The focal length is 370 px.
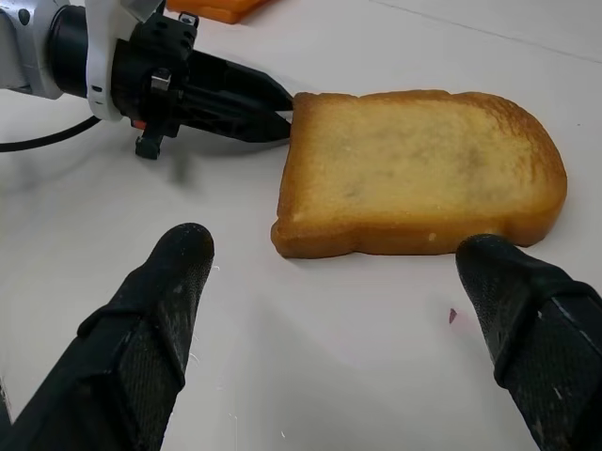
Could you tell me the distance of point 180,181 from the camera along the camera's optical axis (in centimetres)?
22.5

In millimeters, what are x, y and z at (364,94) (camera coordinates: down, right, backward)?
(-91, 47, -256)

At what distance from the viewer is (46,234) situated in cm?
21.6

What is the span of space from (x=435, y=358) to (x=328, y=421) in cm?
4.9

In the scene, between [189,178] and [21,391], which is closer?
[21,391]

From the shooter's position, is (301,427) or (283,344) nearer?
(301,427)

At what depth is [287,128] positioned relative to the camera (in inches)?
9.00

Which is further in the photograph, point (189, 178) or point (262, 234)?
point (189, 178)

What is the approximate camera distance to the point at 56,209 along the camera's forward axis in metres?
0.227

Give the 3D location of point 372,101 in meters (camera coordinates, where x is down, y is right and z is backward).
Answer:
(-0.074, 0.045, -0.223)

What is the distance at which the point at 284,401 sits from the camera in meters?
0.144

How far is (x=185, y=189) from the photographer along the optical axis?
0.723 feet

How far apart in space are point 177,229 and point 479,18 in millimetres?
325

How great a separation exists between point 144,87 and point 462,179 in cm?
16.7

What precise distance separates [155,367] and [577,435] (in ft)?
0.239

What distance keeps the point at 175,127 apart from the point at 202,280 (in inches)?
5.60

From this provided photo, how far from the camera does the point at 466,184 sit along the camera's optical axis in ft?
0.582

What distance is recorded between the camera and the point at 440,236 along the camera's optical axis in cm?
16.9

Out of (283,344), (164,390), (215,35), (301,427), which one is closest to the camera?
(164,390)

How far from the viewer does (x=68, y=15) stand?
0.186 m

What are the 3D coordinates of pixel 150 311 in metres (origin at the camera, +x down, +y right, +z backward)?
(0.015, -0.026, -0.065)

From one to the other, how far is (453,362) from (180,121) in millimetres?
182

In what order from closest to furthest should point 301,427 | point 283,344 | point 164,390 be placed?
point 164,390
point 301,427
point 283,344
